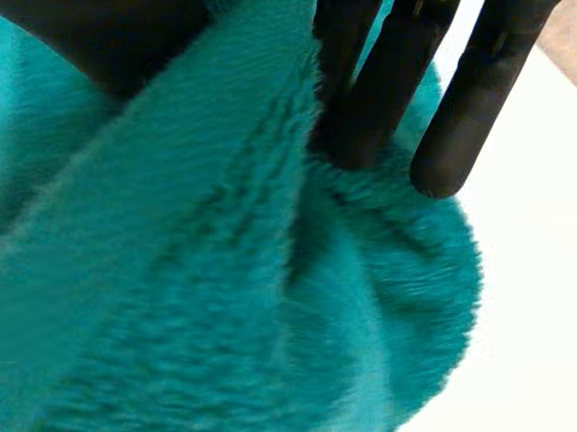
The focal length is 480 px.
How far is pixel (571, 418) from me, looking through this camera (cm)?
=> Pixel (571, 418) sits 19.6 cm from the camera.
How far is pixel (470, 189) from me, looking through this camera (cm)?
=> Pixel (470, 189) sits 25.7 cm from the camera.
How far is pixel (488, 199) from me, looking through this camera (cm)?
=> Pixel (488, 199) sits 26.4 cm from the camera.
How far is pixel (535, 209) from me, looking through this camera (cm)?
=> Pixel (535, 209) sits 29.2 cm from the camera.
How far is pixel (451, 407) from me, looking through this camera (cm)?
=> Pixel (451, 407) sits 16.2 cm from the camera.
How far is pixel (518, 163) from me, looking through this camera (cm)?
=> Pixel (518, 163) sits 32.0 cm from the camera.
